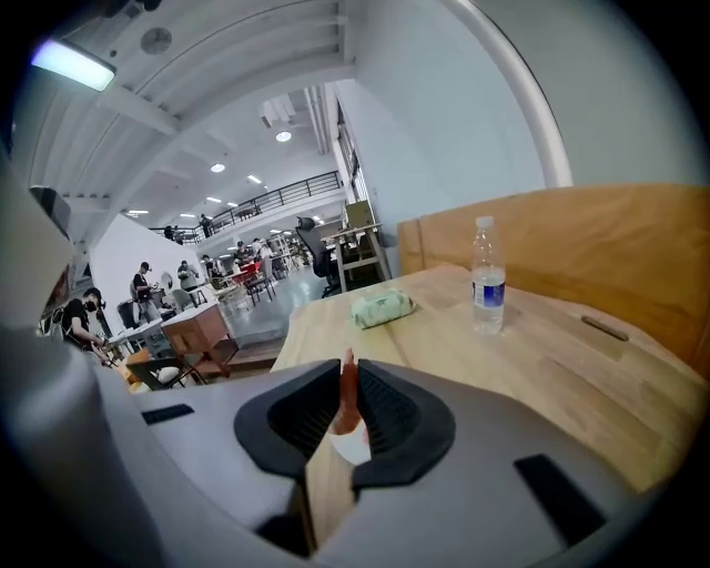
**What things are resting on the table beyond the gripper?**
A clear plastic bottle with a blue label and a pale green soft-looking package are on the table.

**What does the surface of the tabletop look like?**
It is light brown with a wood-grain pattern.

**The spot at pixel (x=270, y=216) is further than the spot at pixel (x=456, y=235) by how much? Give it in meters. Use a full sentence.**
How much farther the spot at pixel (x=270, y=216) is than the spot at pixel (x=456, y=235) from the camera: 3.63 metres.

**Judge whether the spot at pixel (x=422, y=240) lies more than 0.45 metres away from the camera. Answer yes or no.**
Yes.

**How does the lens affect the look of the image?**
Fisheye distortion with dark corners

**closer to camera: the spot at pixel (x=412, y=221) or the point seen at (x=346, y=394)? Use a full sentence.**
For the spot at pixel (x=412, y=221) versus the point seen at (x=346, y=394), closer to the camera is the point seen at (x=346, y=394).

